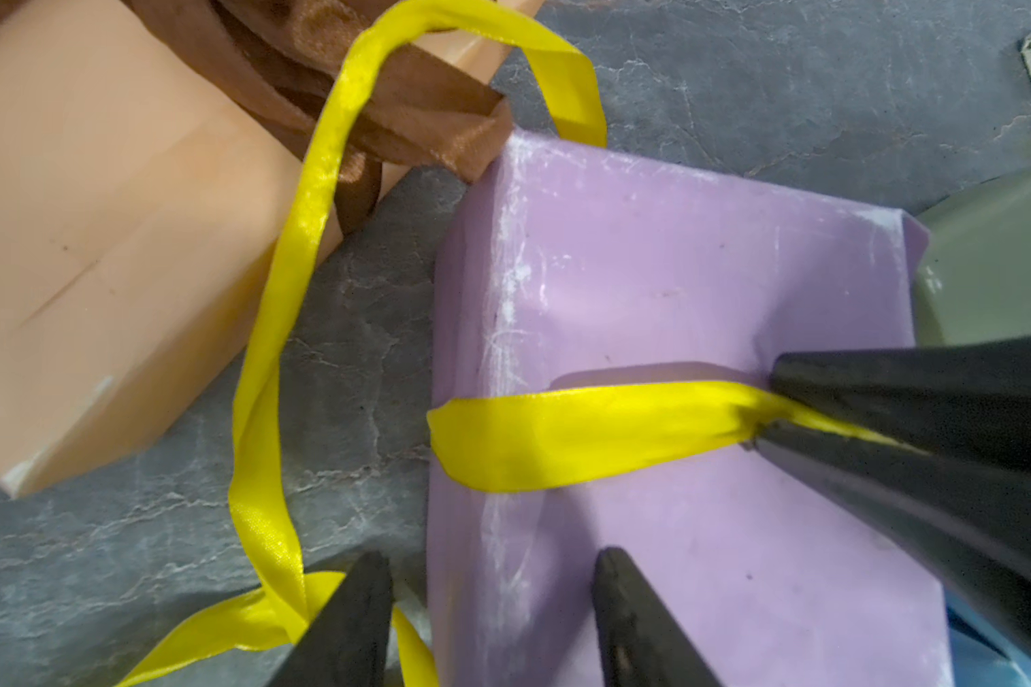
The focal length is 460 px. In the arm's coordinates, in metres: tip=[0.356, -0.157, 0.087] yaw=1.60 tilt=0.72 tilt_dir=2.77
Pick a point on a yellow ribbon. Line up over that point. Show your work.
Yellow ribbon: at (567, 435)
Spot straight below the gripper: (483, 577)
Offset right in the image ≈ 0.013 m
Offset up in the image ≈ 0.028 m
Image right, in the arm's axes = (cos(yaw), sin(yaw)) = (cos(1.60), sin(1.60)) = (-0.029, 1.000)
Image up, in the arm's axes = (-sin(yaw), cos(yaw)) = (-1.000, -0.029)
Move = offset right · image right + offset up · image up = 0.013 · (-0.029, 1.000) + 0.028 · (-1.000, -0.029) = (-0.028, 0.012) m
New position = tip + move = (0.356, -0.157) + (-0.028, 0.012) = (0.328, -0.145) m
Length of the move = √((-0.028)² + 0.012²) = 0.030 m
Lined up before moving (within 0.02 m)? 0.030 ≥ 0.02, so no
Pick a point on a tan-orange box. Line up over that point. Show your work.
Tan-orange box: at (36, 234)
Spot straight below the gripper: (483, 577)
Offset right in the image ≈ -0.086 m
Offset up in the image ≈ 0.064 m
Image right, in the arm's axes = (cos(yaw), sin(yaw)) = (cos(1.60), sin(1.60)) = (-0.029, 1.000)
Image up, in the arm's axes = (-sin(yaw), cos(yaw)) = (-1.000, -0.029)
Move = offset right · image right + offset up · image up = -0.086 · (-0.029, 1.000) + 0.064 · (-1.000, -0.029) = (-0.062, -0.088) m
New position = tip + move = (0.356, -0.157) + (-0.062, -0.088) = (0.294, -0.245) m
Length of the move = √((-0.062)² + (-0.088)²) = 0.108 m
Lined up before moving (within 0.02 m)? 0.108 ≥ 0.02, so no
